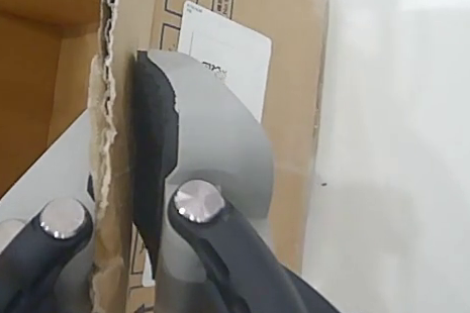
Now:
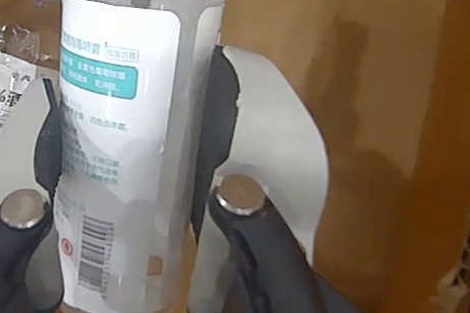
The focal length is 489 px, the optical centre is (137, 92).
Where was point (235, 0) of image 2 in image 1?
hidden
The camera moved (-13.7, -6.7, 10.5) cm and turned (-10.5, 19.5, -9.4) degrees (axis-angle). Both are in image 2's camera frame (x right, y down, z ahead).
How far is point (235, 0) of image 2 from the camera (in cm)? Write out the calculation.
In image 1: hidden, so can't triangulate
Estimated depth ≈ 27.9 cm
